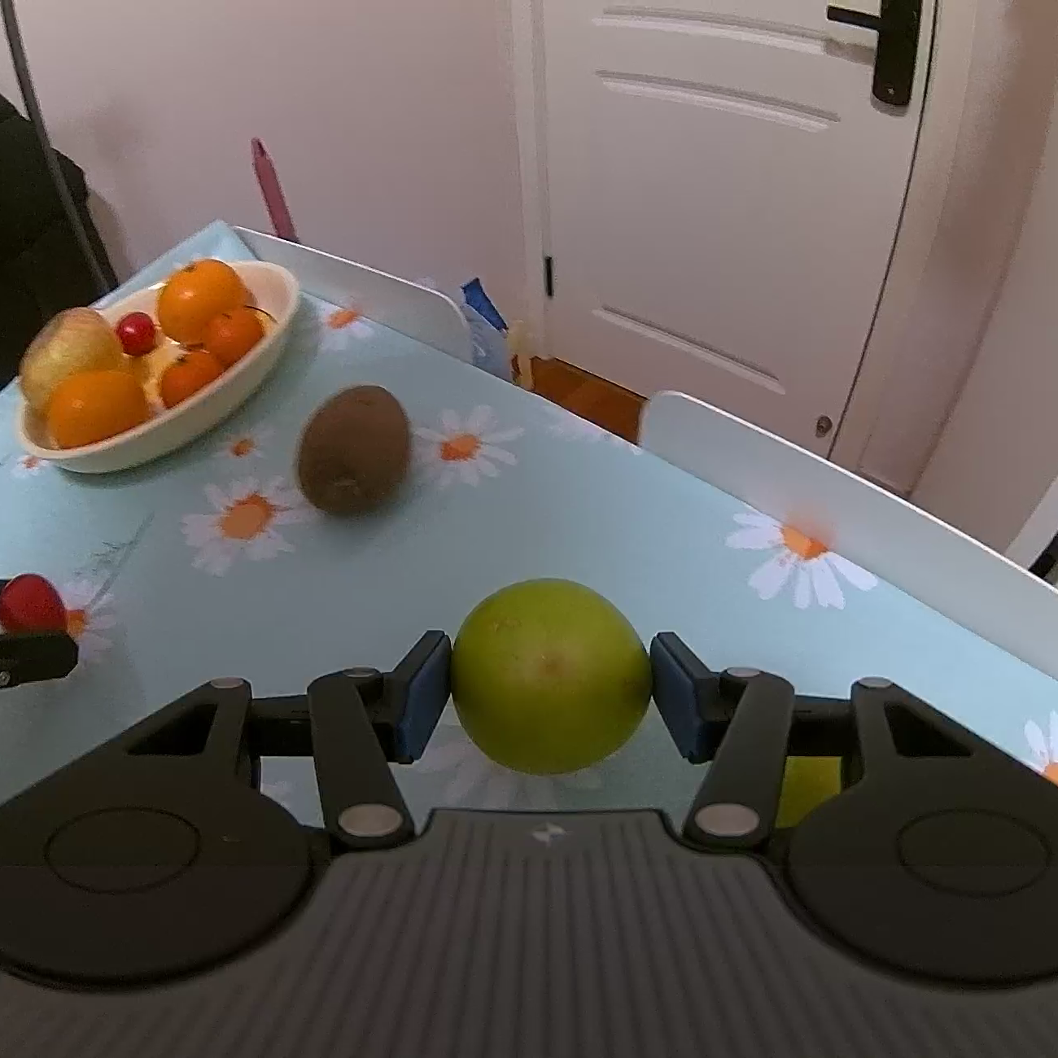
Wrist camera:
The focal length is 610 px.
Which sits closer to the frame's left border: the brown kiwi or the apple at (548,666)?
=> the brown kiwi
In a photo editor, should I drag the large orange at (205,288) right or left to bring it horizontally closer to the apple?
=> right
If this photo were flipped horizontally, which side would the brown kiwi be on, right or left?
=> right
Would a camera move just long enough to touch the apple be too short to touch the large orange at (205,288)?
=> yes
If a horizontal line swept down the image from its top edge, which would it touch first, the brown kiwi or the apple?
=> the brown kiwi
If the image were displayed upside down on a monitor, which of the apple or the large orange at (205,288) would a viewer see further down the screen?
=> the large orange
